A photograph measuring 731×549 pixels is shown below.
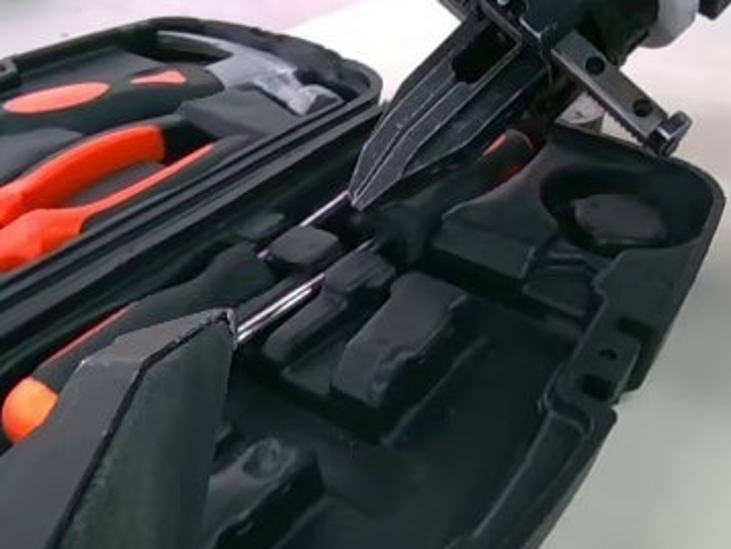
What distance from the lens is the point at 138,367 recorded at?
0.08 m

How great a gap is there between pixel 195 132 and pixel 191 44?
0.09 metres

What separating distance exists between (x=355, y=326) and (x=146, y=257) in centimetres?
6.4

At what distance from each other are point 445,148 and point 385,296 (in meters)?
0.05

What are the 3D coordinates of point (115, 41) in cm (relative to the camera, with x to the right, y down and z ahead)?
(-11.3, -10.7, 38.4)

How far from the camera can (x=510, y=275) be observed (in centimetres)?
25.1

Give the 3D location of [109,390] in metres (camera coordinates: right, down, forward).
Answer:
(-0.023, 0.011, 0.076)

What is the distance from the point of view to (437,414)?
0.21 metres

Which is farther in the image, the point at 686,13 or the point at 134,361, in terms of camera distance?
the point at 686,13

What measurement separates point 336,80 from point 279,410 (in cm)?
19.3

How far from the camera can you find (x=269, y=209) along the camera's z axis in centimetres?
27.3

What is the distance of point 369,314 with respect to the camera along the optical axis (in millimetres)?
239

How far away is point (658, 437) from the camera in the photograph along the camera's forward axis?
0.22m

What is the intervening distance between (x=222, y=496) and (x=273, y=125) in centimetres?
17.4

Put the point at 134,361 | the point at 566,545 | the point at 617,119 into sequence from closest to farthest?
the point at 134,361, the point at 566,545, the point at 617,119

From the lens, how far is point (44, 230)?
0.25 metres

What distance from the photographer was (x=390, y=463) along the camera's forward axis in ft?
0.65

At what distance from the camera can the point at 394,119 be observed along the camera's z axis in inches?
10.40

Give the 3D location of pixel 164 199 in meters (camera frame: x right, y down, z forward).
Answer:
(-0.063, -0.024, 0.263)

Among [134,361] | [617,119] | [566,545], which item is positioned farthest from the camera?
[617,119]

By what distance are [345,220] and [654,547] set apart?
14.4 cm

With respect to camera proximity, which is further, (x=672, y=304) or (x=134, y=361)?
(x=672, y=304)
